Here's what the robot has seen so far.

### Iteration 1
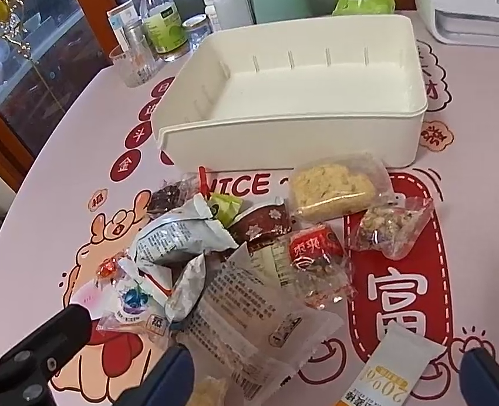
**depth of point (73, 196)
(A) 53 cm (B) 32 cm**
(A) 53 cm


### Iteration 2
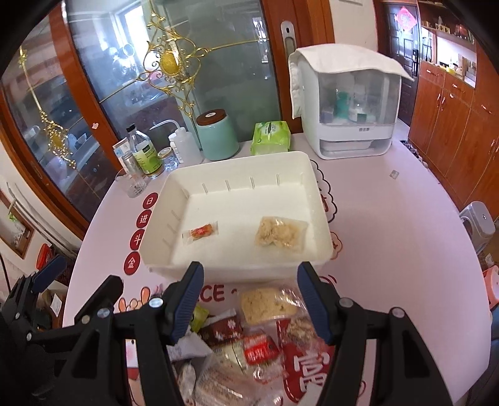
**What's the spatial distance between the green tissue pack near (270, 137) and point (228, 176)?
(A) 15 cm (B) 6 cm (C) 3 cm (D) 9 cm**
(A) 15 cm

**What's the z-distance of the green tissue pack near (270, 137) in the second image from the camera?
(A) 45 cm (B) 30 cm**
(A) 45 cm


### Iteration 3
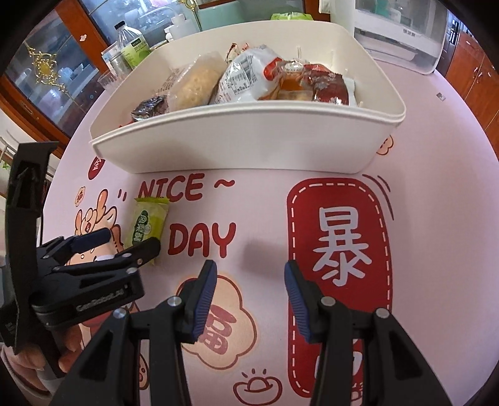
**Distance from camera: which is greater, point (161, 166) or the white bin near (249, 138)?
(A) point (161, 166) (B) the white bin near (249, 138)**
(A) point (161, 166)

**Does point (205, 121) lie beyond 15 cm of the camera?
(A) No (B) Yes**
(A) No

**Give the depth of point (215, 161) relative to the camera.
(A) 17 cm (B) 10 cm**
(A) 17 cm


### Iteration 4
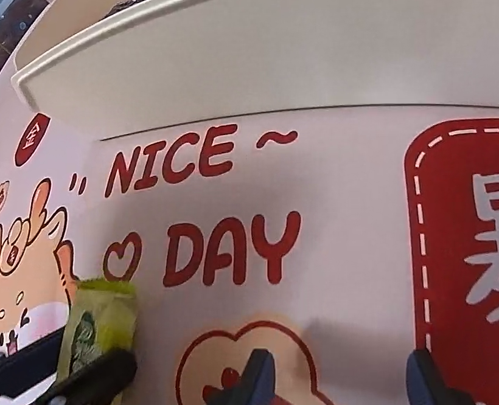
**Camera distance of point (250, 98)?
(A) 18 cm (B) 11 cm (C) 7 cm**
(A) 18 cm

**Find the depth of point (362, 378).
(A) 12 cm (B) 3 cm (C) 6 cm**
(A) 12 cm

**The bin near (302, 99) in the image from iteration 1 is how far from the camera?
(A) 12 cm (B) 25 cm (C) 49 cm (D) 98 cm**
(C) 49 cm

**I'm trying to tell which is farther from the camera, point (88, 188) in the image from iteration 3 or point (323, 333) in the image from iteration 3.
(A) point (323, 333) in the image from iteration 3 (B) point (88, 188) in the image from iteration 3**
(B) point (88, 188) in the image from iteration 3

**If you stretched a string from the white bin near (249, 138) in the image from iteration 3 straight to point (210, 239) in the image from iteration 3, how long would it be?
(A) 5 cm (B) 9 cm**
(B) 9 cm

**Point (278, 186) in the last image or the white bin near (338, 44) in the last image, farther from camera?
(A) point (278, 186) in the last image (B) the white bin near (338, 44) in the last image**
(A) point (278, 186) in the last image

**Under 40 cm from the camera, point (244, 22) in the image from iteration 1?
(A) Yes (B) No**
(B) No

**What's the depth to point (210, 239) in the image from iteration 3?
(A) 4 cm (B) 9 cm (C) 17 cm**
(C) 17 cm

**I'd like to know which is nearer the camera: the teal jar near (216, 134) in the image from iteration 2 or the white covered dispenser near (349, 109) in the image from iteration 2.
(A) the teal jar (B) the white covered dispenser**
(B) the white covered dispenser

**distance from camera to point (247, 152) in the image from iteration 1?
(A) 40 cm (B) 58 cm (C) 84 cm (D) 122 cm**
(A) 40 cm

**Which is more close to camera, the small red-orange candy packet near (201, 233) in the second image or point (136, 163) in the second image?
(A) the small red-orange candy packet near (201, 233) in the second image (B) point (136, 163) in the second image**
(A) the small red-orange candy packet near (201, 233) in the second image

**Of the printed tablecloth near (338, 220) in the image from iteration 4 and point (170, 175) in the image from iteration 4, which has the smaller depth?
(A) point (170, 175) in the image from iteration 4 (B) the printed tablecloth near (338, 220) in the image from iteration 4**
(B) the printed tablecloth near (338, 220) in the image from iteration 4

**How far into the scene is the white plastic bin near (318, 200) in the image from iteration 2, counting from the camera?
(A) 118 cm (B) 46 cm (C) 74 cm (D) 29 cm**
(D) 29 cm

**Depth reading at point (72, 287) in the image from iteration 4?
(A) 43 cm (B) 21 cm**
(B) 21 cm

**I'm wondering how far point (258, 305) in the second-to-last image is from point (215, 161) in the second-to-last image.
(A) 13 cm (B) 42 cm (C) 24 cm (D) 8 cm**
(A) 13 cm

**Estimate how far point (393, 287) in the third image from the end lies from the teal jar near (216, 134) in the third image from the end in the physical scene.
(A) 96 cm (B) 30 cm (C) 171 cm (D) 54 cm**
(D) 54 cm

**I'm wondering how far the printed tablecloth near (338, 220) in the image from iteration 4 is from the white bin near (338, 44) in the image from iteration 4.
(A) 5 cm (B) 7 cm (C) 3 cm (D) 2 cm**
(B) 7 cm

